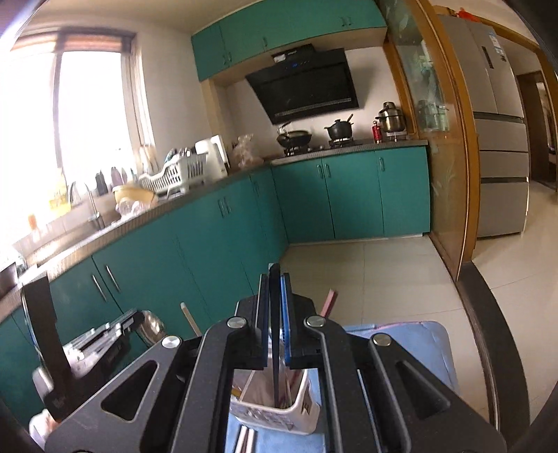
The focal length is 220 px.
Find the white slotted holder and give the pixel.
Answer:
(307,415)

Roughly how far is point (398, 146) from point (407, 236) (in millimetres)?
724

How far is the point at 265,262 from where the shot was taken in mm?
1495

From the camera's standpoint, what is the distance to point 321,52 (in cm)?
125.4

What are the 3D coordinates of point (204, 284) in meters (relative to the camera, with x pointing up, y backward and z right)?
(-0.270, -0.935, -0.330)

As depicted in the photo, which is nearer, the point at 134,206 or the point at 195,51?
the point at 134,206

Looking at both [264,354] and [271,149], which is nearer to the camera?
[264,354]

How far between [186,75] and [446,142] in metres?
2.112

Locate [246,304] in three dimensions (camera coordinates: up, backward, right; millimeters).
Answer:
(-36, -94, -14)

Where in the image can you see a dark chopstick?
(276, 348)

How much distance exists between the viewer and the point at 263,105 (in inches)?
71.08

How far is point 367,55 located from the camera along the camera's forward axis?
1425 mm

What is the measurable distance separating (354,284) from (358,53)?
2061mm

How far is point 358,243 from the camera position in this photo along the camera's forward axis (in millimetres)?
1678

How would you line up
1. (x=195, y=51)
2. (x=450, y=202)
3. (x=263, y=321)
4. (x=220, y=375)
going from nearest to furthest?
1. (x=220, y=375)
2. (x=263, y=321)
3. (x=450, y=202)
4. (x=195, y=51)

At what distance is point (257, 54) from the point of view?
1.387 m

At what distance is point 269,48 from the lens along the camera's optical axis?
1.337 m

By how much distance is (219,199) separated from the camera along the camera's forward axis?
1.088m

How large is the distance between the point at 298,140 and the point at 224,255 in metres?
1.160
